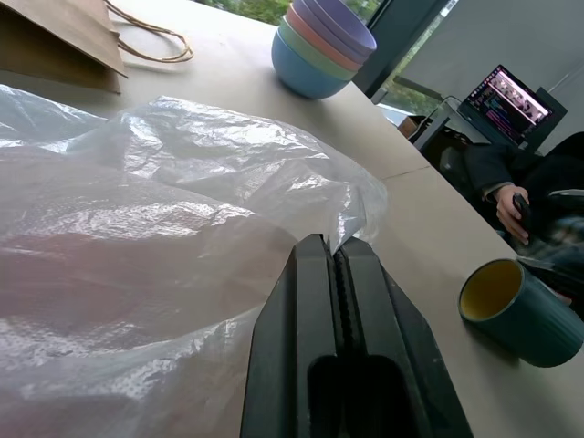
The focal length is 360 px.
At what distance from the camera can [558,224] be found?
967 millimetres

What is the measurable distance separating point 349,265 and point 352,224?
0.025 m

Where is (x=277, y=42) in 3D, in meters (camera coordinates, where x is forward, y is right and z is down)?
(0.462, -0.016, -0.231)

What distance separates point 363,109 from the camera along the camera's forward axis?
62.1 cm

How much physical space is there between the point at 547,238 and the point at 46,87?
1.157m

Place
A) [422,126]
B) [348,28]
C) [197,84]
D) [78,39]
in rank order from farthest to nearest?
[422,126] → [348,28] → [197,84] → [78,39]

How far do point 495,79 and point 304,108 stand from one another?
1177mm

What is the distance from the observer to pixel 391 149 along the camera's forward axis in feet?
1.870

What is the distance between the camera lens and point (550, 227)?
97.9cm

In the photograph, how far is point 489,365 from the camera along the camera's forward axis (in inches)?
13.27

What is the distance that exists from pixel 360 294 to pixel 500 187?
97.0 centimetres

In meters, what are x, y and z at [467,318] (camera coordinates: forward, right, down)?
(0.355, 0.176, 0.098)

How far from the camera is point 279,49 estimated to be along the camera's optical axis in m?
0.463

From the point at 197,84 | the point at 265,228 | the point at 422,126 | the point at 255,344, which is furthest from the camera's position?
the point at 422,126

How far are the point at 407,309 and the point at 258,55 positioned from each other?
518 millimetres

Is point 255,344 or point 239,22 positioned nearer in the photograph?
point 255,344

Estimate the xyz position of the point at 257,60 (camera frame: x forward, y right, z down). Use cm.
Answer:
(50.1, -4.6, -22.4)

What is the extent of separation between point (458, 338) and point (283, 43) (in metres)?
0.394

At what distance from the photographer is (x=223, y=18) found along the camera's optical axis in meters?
0.527

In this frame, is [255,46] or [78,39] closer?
[78,39]

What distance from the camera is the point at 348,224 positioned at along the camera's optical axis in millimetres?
97

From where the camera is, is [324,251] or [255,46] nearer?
[324,251]

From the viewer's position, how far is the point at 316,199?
0.113 meters
